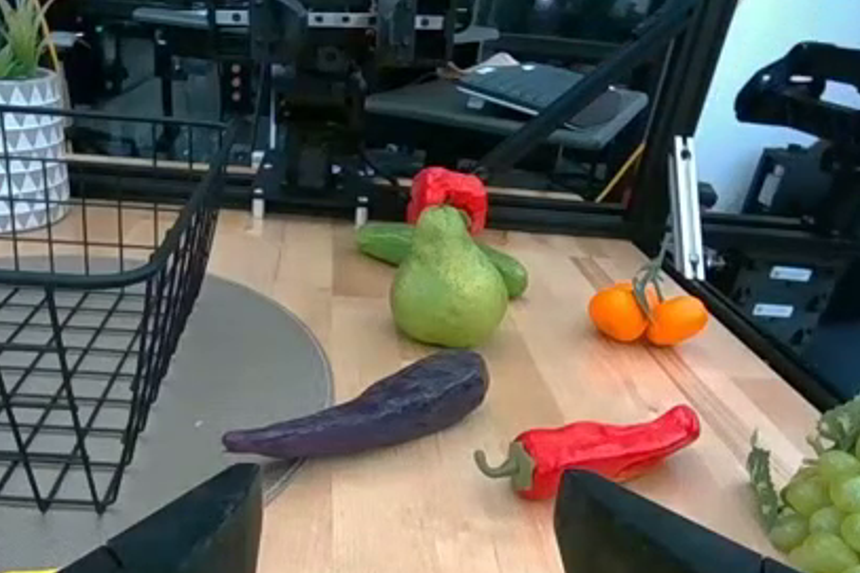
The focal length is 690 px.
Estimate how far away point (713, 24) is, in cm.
64.8
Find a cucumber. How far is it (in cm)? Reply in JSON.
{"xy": [383, 237], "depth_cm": 61.7}
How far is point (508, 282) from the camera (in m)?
0.575
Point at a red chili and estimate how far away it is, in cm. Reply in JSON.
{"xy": [609, 449], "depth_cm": 36.2}
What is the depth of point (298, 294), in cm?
56.2
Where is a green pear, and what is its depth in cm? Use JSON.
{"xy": [451, 297], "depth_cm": 47.1}
